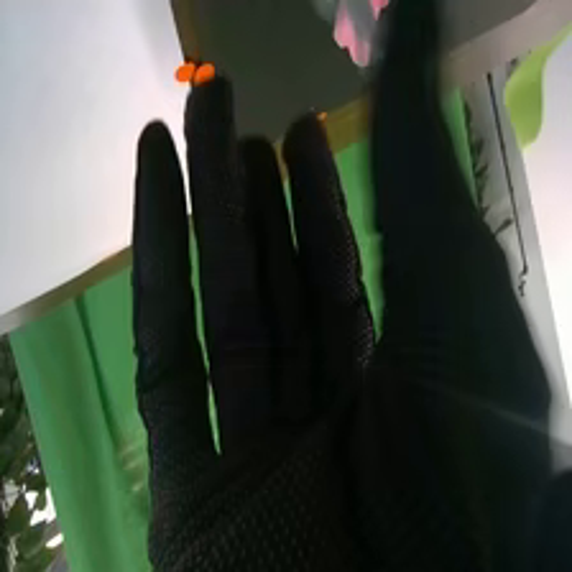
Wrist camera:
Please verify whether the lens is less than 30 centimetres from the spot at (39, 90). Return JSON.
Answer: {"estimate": true}
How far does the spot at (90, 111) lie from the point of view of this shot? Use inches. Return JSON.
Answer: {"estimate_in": 6.7}
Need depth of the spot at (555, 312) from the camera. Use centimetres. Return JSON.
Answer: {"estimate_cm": 268.5}
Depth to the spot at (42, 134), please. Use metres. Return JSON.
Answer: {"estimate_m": 0.168}
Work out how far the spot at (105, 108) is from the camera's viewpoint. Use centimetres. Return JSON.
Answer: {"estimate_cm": 17.5}
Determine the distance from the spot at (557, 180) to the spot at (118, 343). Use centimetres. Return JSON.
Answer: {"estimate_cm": 341.9}
